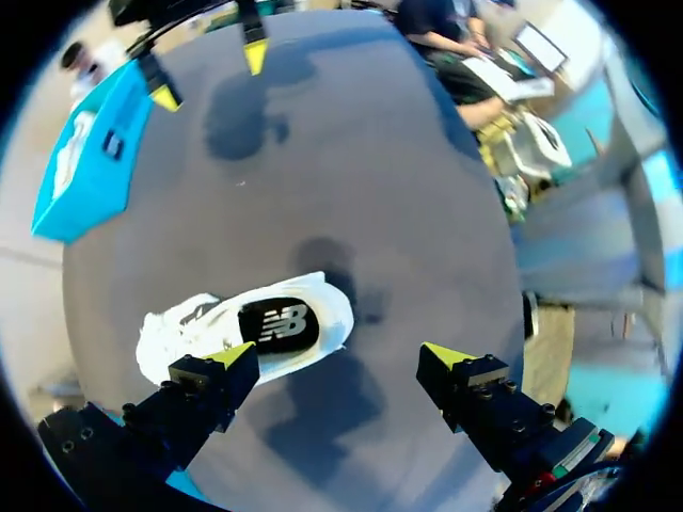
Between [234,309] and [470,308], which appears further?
[470,308]

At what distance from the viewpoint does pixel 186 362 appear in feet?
0.228

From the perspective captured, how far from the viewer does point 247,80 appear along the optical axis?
304 mm

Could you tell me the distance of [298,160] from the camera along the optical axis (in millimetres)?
285

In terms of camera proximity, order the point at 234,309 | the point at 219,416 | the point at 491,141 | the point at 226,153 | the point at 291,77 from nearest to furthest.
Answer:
the point at 219,416, the point at 234,309, the point at 226,153, the point at 291,77, the point at 491,141

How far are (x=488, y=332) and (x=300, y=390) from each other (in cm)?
27.8

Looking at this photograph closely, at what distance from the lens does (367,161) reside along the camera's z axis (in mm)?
293

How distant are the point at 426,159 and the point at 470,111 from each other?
81.8 cm

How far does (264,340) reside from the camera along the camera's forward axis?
0.214 metres

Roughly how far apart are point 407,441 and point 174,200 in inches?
19.62

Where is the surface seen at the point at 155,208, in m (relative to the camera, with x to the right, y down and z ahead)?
(-0.289, -0.082, 0.259)

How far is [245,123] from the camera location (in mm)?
289

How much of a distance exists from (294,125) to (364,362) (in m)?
0.347

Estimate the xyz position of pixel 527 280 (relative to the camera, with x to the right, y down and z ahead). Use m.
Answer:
(0.581, 0.059, 0.518)

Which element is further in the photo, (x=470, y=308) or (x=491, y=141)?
(x=491, y=141)

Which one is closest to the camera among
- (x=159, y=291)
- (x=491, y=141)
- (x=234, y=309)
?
(x=234, y=309)

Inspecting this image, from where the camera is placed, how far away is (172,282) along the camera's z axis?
249 millimetres

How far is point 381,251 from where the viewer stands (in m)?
0.277

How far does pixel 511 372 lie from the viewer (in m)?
0.267

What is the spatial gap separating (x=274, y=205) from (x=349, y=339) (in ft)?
0.627

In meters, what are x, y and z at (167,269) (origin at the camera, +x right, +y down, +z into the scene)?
(-0.244, 0.012, 0.250)

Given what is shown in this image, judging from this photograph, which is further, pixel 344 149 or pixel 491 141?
pixel 491 141

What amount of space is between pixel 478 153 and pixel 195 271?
48.9 centimetres
